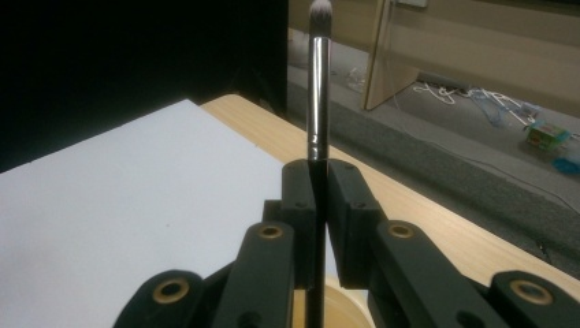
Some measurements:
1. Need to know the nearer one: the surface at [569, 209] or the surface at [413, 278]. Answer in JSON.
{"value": "surface at [413, 278]"}
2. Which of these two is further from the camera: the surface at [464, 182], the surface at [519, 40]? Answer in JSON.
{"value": "surface at [464, 182]"}
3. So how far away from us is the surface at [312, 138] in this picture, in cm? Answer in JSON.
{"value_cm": 9.7}
